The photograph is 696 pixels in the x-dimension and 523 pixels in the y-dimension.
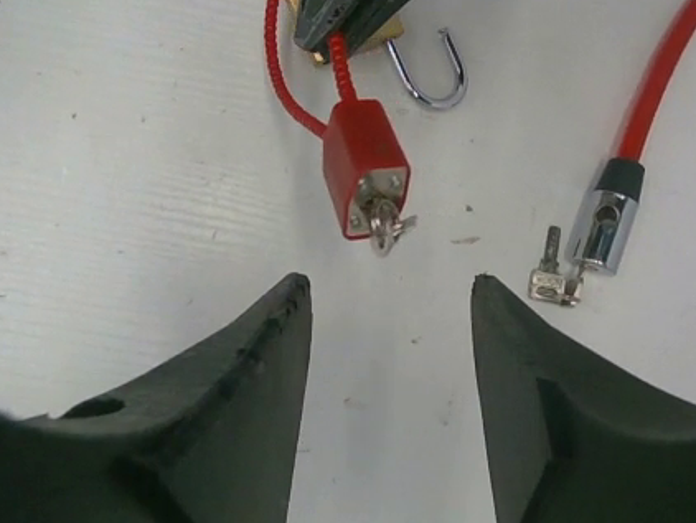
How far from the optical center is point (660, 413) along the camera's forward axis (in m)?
0.07

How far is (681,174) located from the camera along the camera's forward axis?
1.153 ft

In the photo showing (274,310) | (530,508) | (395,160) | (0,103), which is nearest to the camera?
(530,508)

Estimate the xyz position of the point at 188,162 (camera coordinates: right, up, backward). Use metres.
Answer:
(-0.073, 0.046, -0.300)

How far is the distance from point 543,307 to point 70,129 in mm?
244

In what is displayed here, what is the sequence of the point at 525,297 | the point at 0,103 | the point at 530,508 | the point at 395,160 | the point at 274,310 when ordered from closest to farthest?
the point at 530,508 → the point at 274,310 → the point at 395,160 → the point at 0,103 → the point at 525,297

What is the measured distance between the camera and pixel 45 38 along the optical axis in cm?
28.9

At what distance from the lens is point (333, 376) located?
12.25 inches

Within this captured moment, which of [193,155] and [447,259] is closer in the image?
[193,155]

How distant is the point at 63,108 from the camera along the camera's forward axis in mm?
290

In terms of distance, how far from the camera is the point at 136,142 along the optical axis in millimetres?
296

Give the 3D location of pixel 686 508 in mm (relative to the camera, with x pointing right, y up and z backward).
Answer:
(26, -19, -48)

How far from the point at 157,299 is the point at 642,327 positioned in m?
0.25

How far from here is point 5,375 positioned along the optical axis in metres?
0.28

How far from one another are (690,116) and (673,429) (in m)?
0.35

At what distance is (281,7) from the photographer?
1.013ft

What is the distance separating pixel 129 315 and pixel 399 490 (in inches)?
5.94

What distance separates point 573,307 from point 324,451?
0.467 ft

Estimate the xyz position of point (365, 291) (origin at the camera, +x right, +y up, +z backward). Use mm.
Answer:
(9, -14, -315)

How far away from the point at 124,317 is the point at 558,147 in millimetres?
233

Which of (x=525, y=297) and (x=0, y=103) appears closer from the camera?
(x=0, y=103)

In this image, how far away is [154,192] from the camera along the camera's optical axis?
0.975 feet
